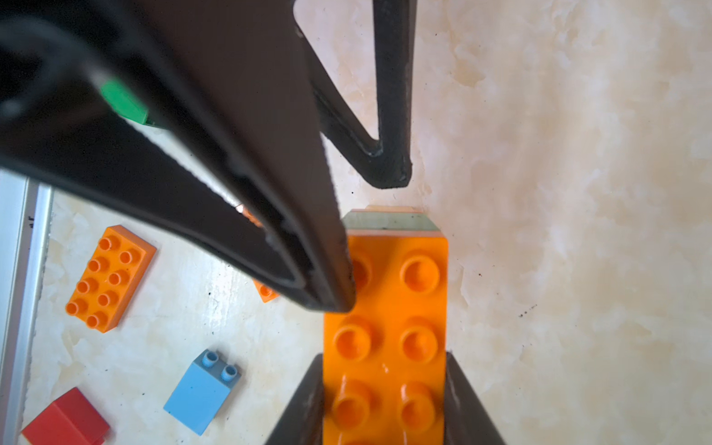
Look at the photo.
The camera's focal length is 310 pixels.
So is the spot at (400, 408) further from the camera than 40 millimeters, would you say? Yes or no?

Yes.

So is the spot at (509, 109) further from the camera than 500 millimeters, would you say? Yes or no?

No.

So is the spot at (533, 149) further from the camera than 110 millimeters, would you say? Yes or no?

Yes.

So is the spot at (312, 421) further from the camera than 100 millimeters, would you say? Yes or no?

No.

So is the spot at (695, 165) further from the camera than 400 millimeters, would you say? Yes or no?

No.

So is the spot at (221, 314) further from the camera than 100 millimeters, would you say? Yes or no?

Yes.

The spot at (680, 32) is how far from the camera? Report lengths in mm. Answer in a sentence.

It's roughly 180 millimeters from the lens.

